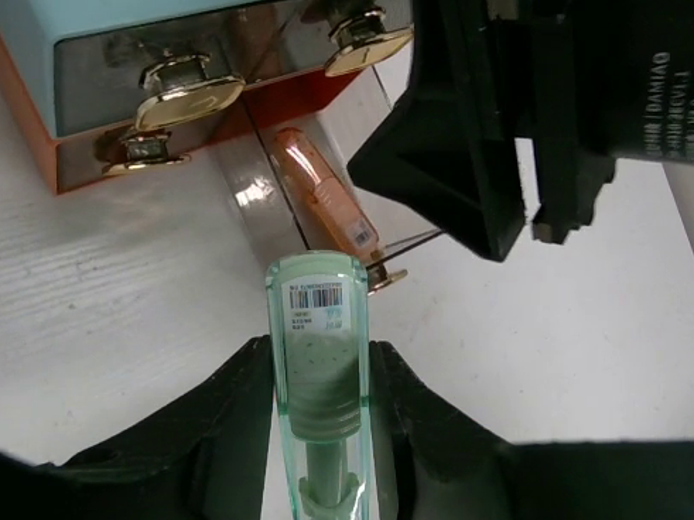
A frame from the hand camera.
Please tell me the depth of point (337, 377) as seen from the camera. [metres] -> 0.139 m
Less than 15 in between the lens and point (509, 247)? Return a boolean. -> true
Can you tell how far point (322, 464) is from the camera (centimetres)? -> 14.3 cm
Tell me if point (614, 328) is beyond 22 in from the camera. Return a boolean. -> false
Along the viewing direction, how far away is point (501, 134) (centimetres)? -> 14.5 cm
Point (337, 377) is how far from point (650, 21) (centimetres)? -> 11.1 cm
